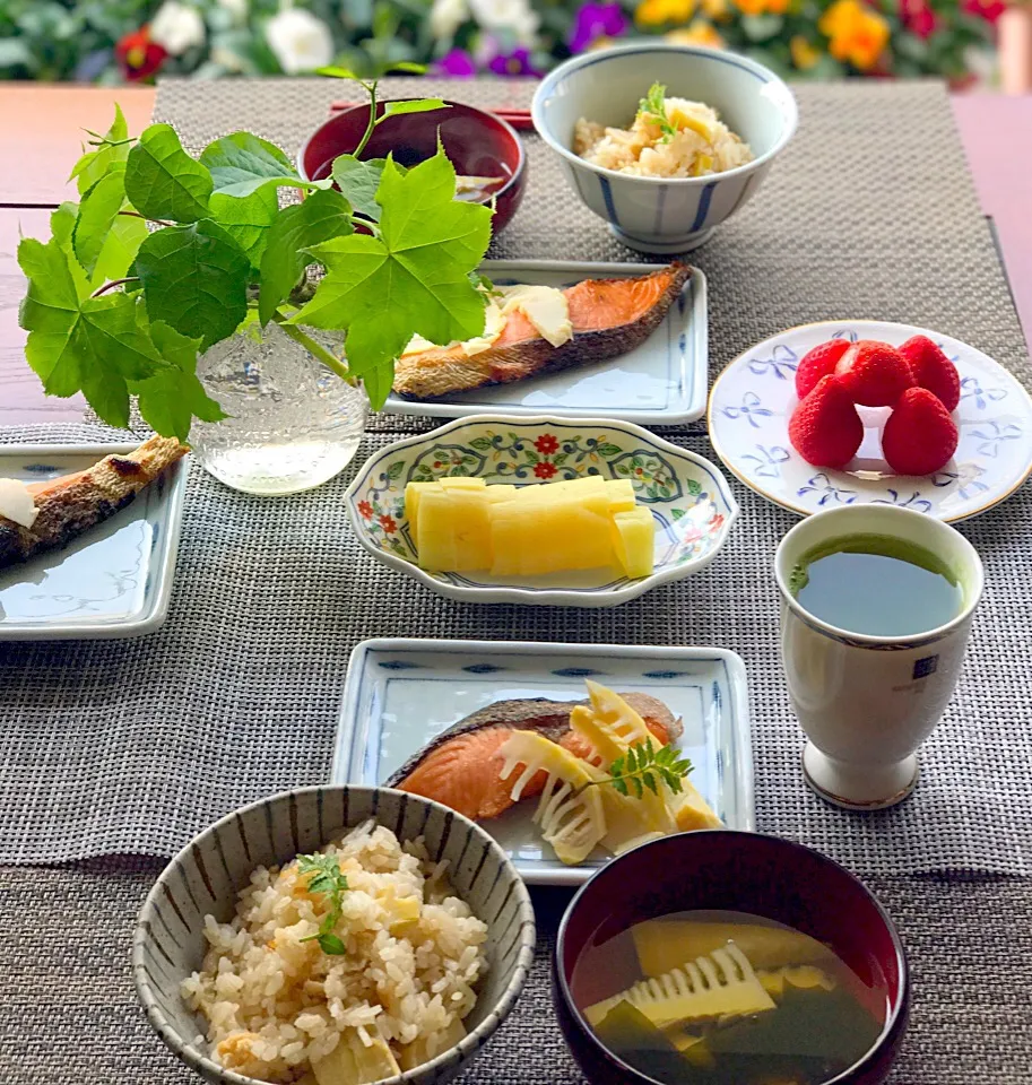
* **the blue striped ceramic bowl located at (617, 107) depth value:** 1151 millimeters.
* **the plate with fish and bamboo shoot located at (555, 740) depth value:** 841 millimeters.
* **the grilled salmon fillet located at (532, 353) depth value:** 1026 millimeters.
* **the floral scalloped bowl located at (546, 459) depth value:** 982 millimeters.
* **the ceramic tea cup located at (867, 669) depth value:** 788 millimeters.
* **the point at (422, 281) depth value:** 865 millimeters.
